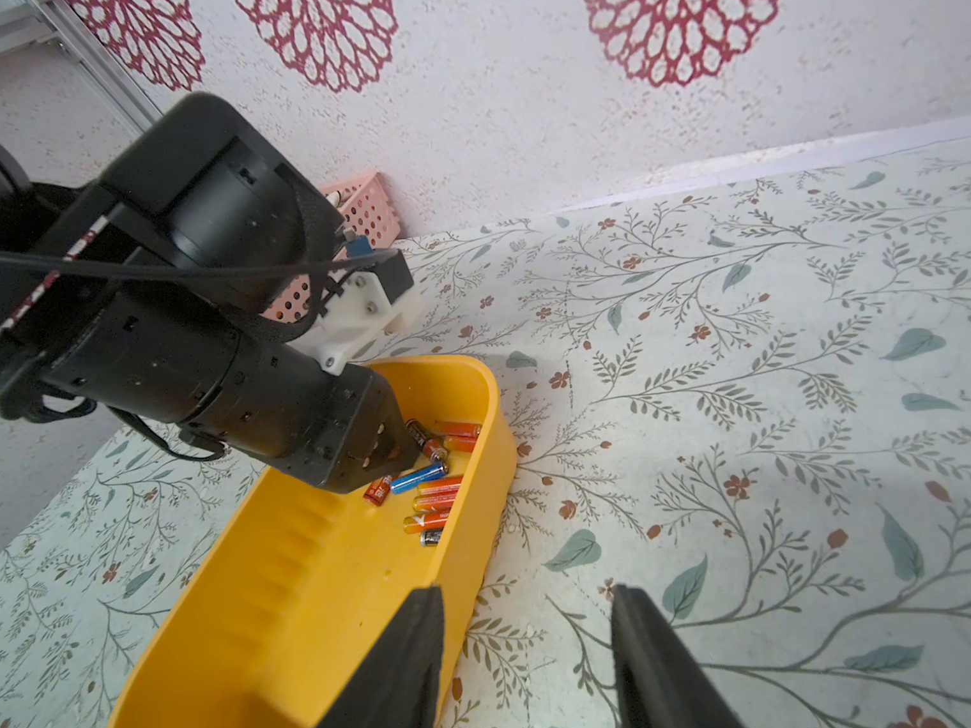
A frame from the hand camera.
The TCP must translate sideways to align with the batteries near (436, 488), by 6 cm left.
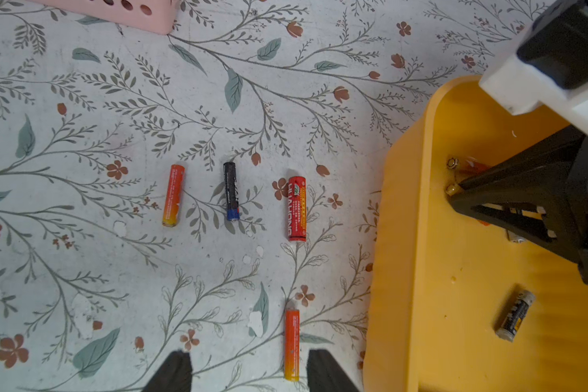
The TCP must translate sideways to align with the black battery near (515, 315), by 20 cm right.
